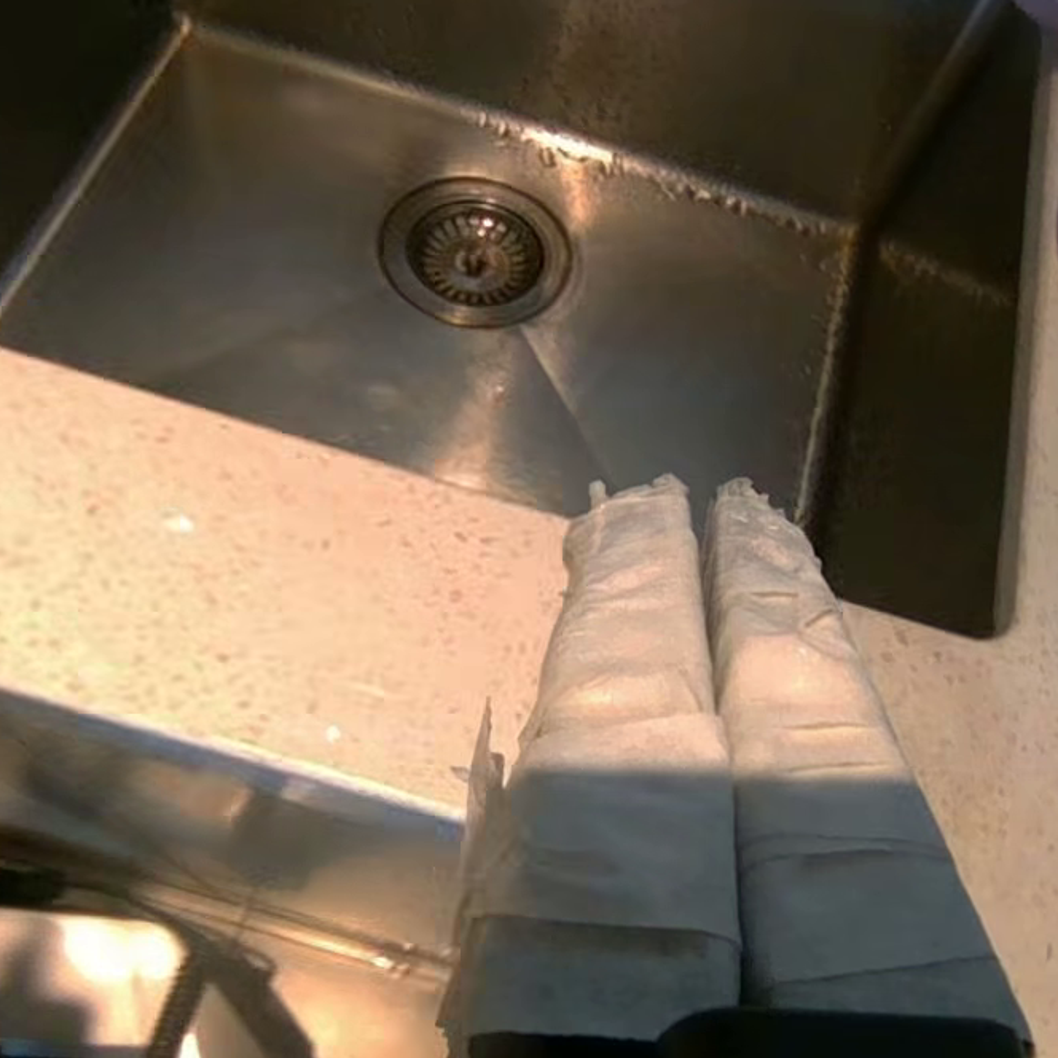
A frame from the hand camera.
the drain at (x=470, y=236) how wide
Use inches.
About 4.6 inches across.
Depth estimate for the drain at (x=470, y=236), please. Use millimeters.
The camera is 641 millimeters from the drain at (x=470, y=236).
